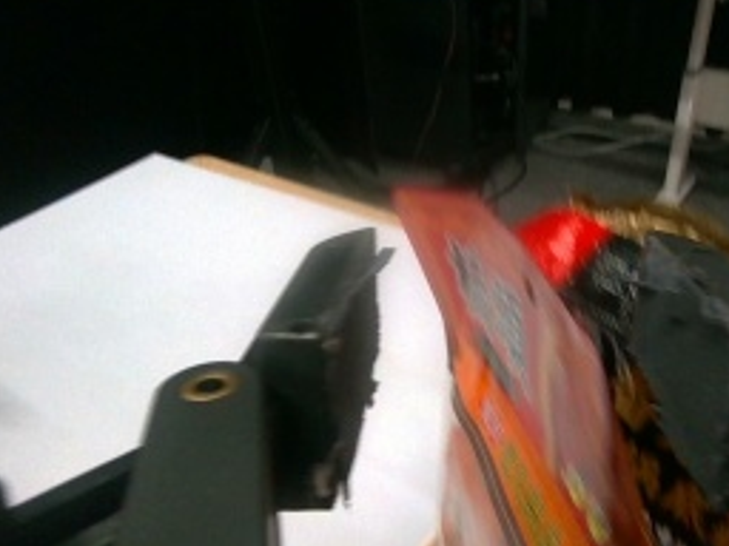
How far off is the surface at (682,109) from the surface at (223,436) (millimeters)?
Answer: 1775 millimeters.
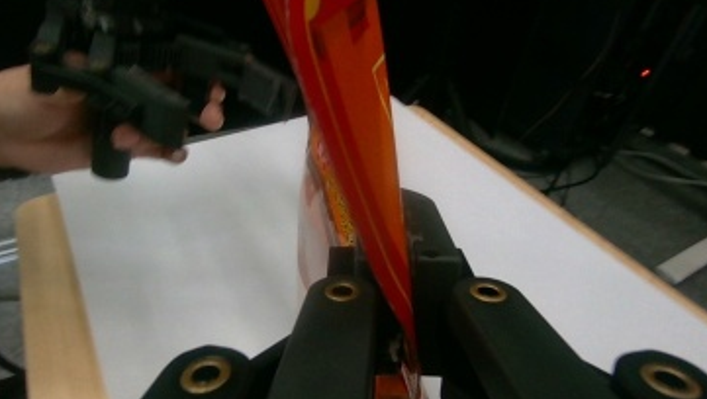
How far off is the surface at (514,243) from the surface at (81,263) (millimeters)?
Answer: 447 millimeters.
